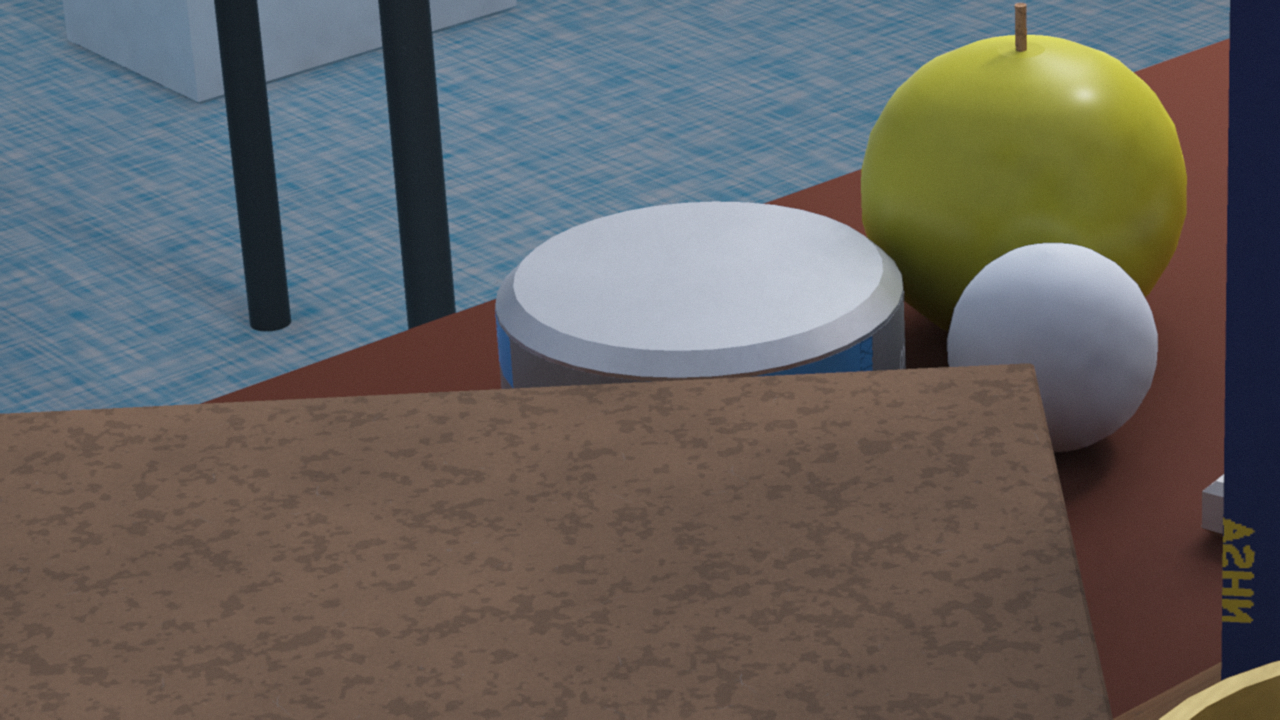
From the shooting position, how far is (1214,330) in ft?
2.613

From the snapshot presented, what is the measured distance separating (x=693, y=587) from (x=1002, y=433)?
0.250ft

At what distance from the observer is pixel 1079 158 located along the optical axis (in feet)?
2.481

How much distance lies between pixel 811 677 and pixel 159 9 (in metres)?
2.315

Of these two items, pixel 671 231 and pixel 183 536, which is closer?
pixel 183 536

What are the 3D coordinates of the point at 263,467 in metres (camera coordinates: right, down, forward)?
(-0.068, 0.019, 0.650)

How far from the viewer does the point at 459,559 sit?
61.4 centimetres

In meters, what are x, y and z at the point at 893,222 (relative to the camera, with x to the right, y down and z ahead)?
(0.054, -0.029, 0.772)

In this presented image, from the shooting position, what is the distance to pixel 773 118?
8.964 feet

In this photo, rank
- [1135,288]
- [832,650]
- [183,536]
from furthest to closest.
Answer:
1. [1135,288]
2. [183,536]
3. [832,650]

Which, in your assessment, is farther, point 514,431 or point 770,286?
point 770,286

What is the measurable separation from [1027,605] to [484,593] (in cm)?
9.0

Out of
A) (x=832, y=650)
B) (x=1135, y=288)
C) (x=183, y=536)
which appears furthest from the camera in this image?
(x=1135, y=288)

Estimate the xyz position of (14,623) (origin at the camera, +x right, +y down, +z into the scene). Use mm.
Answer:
(-104, 44, 603)

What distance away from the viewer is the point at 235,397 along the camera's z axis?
79.4cm

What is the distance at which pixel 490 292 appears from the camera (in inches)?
97.07

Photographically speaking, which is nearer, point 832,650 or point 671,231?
point 832,650

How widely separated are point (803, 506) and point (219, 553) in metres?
0.101

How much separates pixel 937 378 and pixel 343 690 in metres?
0.146

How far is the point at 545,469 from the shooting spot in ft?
2.111

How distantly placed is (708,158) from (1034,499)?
2.051 meters

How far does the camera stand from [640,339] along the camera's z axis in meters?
0.725

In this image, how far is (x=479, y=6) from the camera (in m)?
2.964
